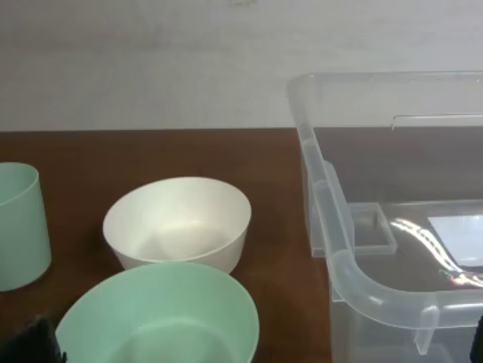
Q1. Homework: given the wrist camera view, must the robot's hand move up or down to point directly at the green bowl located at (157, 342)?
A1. It has to go down to point at the green bowl located at (157, 342).

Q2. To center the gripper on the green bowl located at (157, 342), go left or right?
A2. That's left.

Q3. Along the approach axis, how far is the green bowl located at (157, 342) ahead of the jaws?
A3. The green bowl located at (157, 342) is 0.149 meters ahead.

